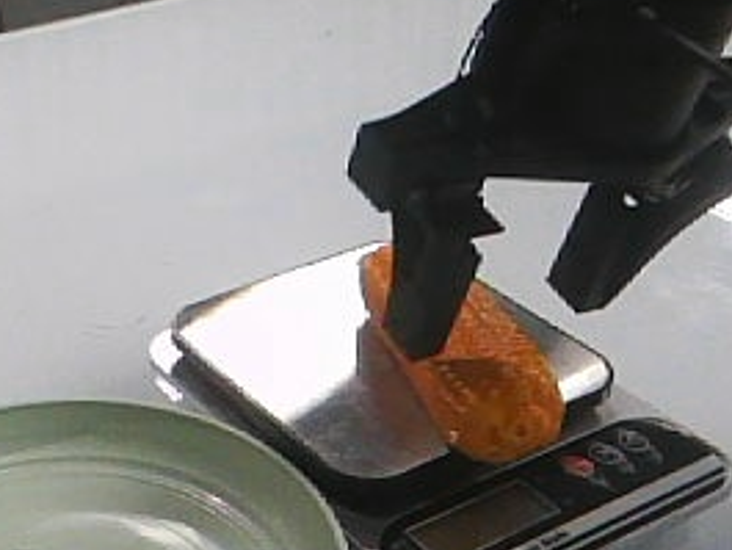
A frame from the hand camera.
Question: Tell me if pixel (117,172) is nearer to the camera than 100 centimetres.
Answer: Yes

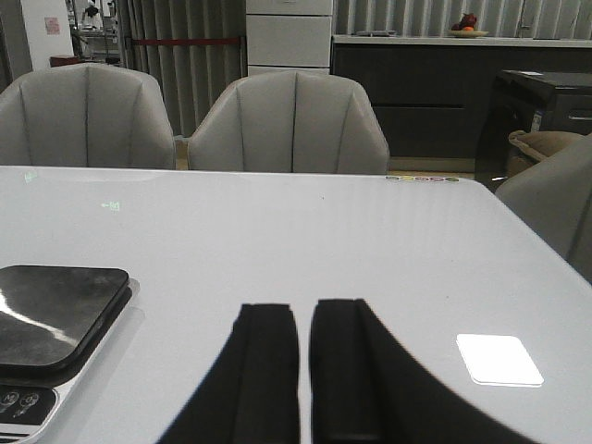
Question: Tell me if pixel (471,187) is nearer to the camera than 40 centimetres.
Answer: No

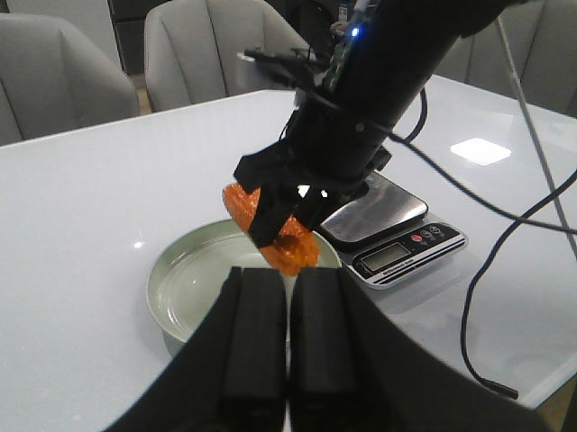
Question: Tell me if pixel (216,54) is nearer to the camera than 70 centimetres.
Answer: No

